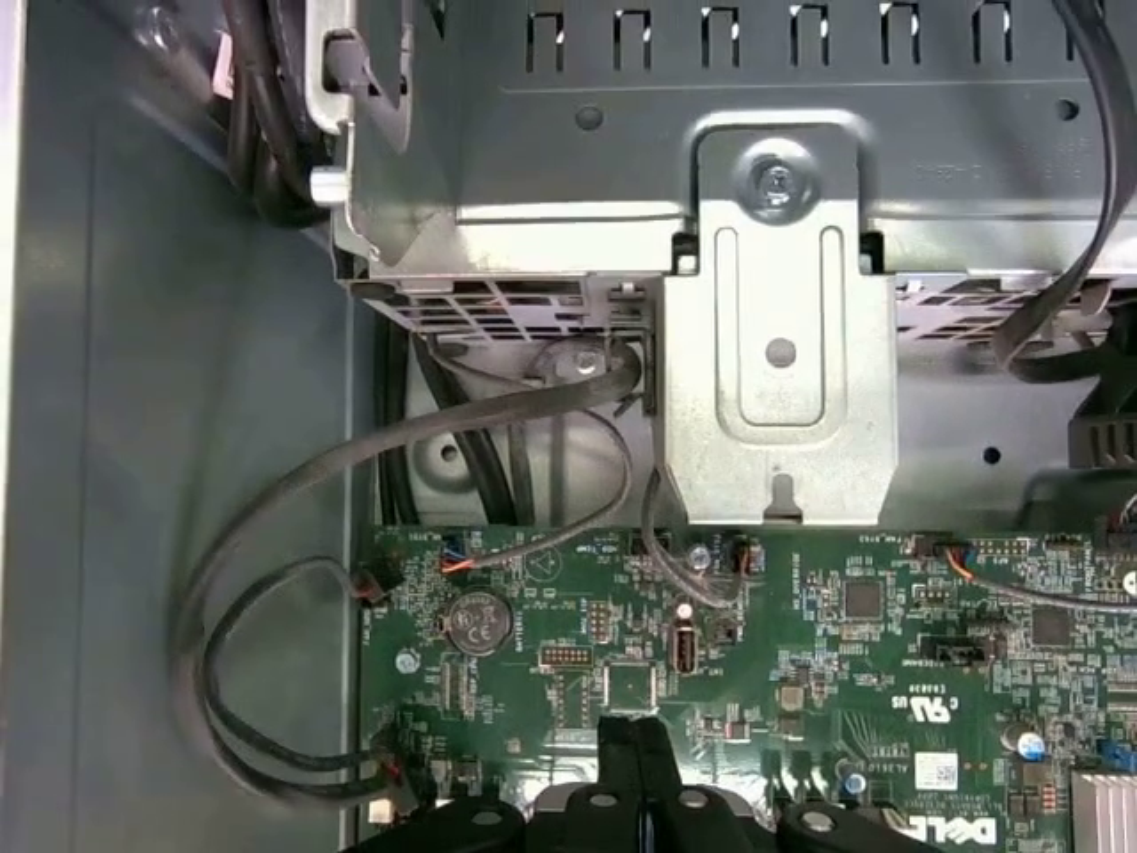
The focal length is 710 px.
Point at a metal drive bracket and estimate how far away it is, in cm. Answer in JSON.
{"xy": [779, 336], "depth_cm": 14.5}
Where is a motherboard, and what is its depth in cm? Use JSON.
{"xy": [862, 679], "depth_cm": 22.1}
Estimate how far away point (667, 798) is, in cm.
10.5
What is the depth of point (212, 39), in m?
0.140
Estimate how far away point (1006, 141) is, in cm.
14.4
